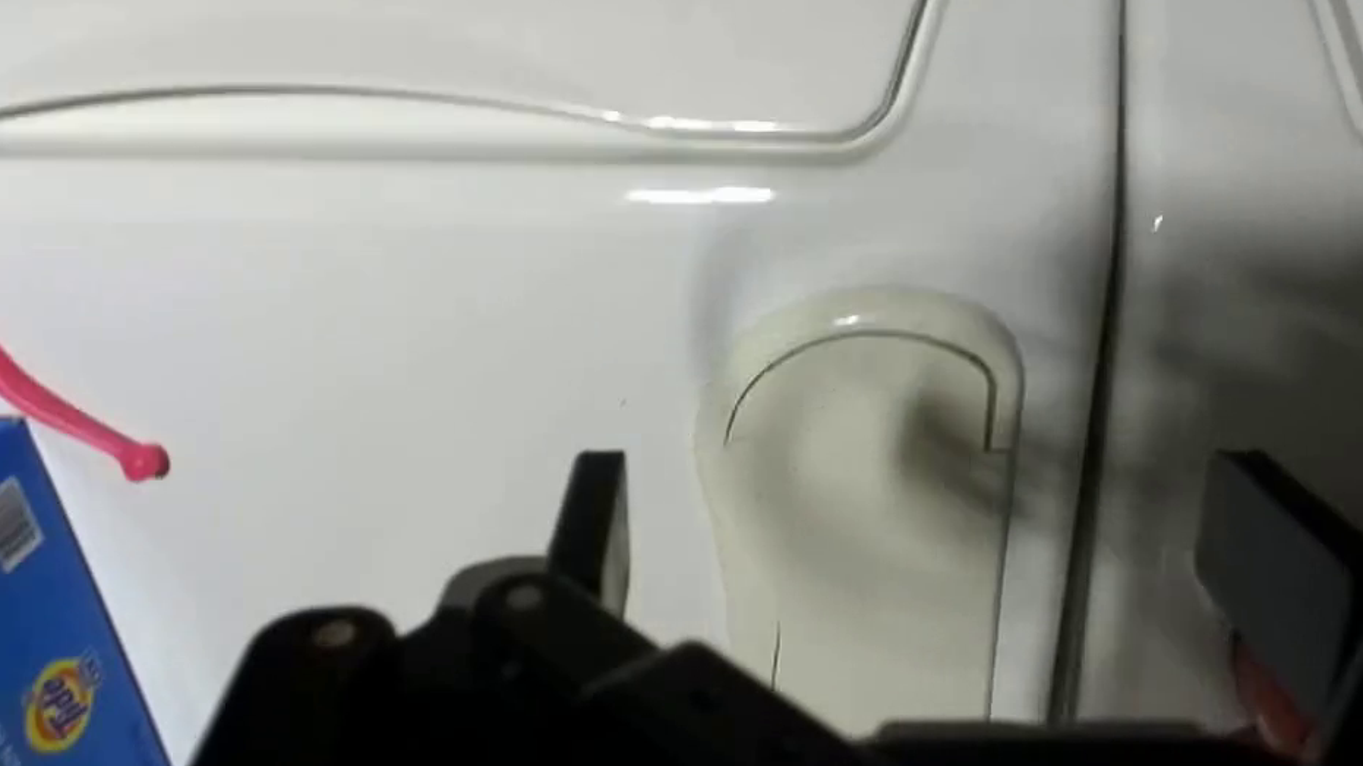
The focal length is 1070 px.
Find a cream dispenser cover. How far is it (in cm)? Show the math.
Position in the image: (865, 557)
Endpoints: (704, 495), (1007, 521)
Size in the image = sqrt((1007 - 704)**2 + (521 - 495)**2) = 304 px
Actual size ~ 13.1 cm
Depth = focal length * actual size / size in the image = 1070 * 13.1 / 304 = 46.1 cm
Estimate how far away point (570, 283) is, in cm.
45.0
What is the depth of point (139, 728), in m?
0.60
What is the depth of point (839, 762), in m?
0.08
